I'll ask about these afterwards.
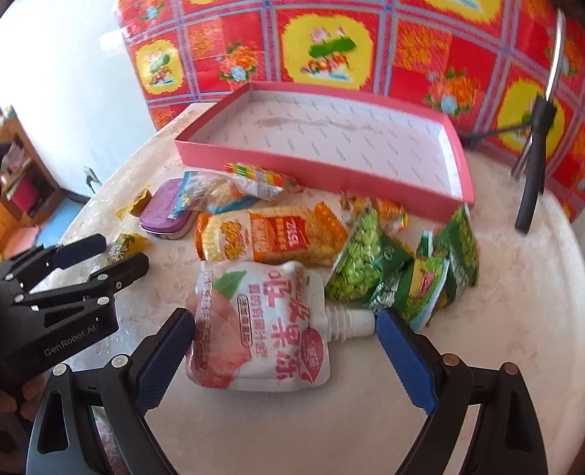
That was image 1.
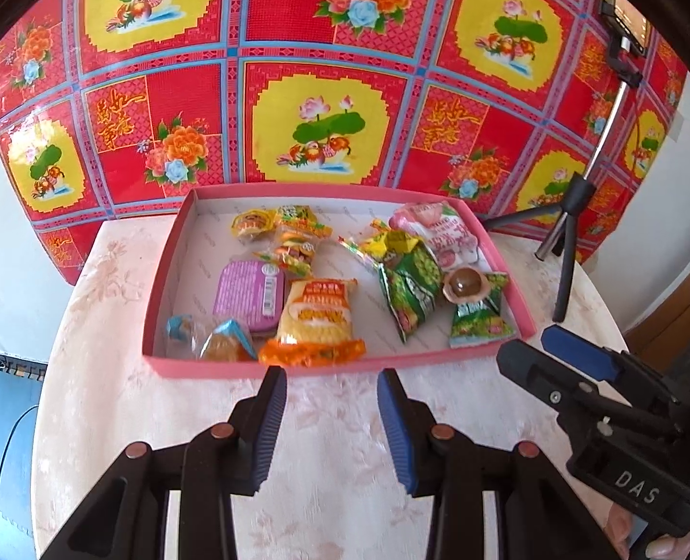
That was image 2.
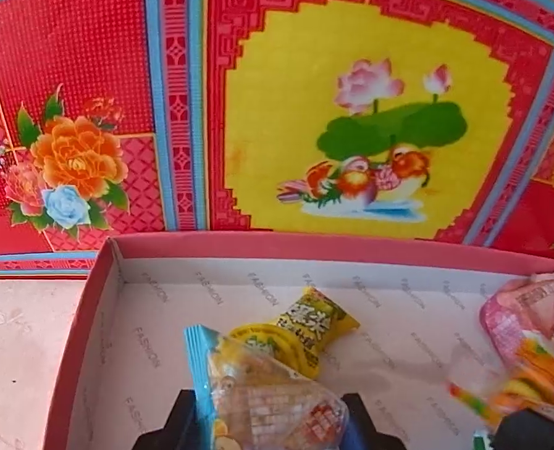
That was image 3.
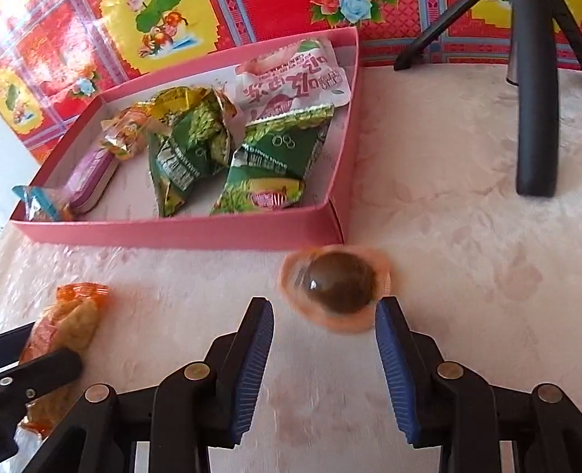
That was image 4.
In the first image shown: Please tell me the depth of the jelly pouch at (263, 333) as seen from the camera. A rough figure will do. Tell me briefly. The depth is 10 cm.
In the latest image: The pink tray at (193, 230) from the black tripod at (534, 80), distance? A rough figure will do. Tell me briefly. approx 18 cm
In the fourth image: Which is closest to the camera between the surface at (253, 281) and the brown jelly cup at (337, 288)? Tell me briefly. The brown jelly cup at (337, 288), it seems.
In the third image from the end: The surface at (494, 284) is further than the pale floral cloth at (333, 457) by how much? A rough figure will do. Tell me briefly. Looks like 7 cm.
